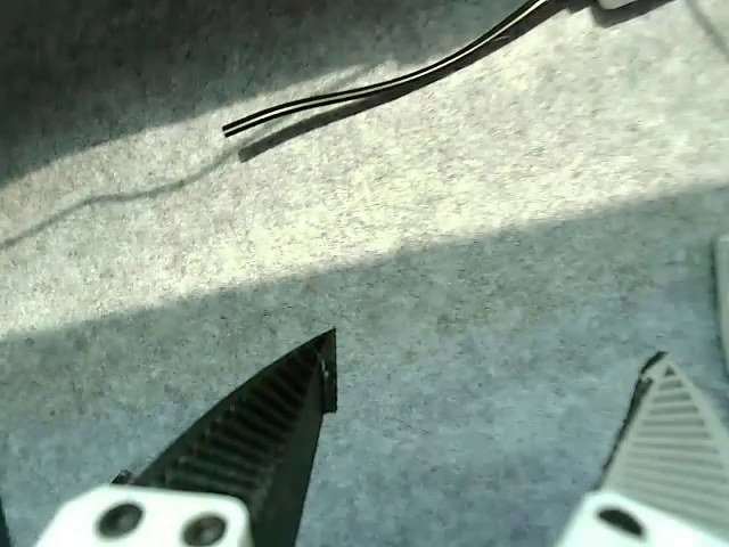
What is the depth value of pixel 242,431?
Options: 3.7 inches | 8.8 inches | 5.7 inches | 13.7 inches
3.7 inches
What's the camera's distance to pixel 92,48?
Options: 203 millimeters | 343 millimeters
203 millimeters
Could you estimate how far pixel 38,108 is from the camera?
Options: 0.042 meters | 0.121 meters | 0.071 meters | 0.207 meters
0.207 meters
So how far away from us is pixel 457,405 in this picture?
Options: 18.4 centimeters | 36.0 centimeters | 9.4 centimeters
18.4 centimeters
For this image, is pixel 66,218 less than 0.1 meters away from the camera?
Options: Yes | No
No
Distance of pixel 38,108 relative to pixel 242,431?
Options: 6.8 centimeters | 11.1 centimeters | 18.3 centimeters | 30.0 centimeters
18.3 centimeters
